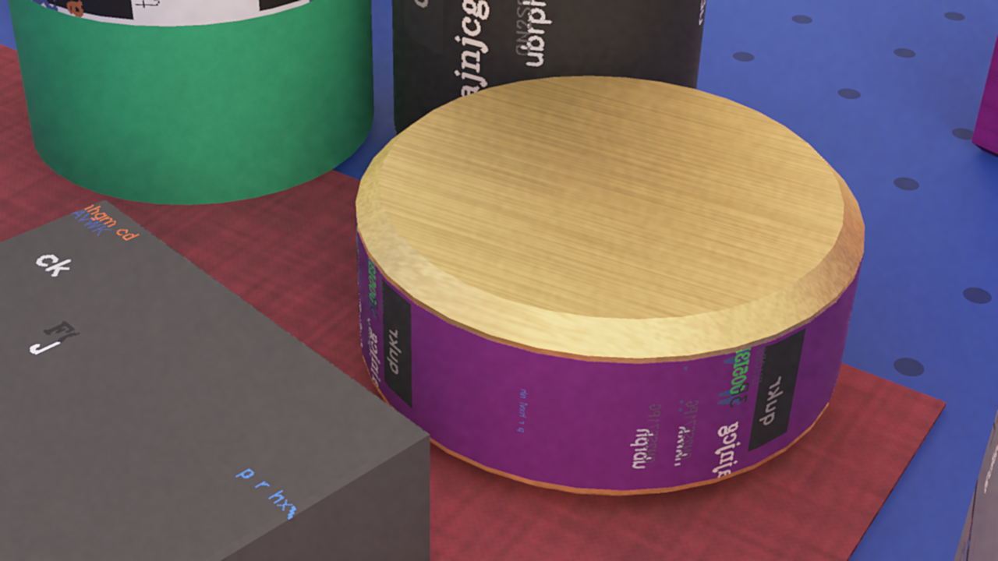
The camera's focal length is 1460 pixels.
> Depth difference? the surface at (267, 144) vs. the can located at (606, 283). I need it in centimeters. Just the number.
7.8
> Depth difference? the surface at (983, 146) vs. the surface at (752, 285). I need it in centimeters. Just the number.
10.6
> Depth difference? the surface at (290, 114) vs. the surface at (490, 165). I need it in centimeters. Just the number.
5.0
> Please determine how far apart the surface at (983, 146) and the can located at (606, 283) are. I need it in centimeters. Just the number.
14.4
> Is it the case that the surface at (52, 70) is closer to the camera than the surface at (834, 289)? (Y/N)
N.
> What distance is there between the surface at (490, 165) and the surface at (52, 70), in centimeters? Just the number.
10.0
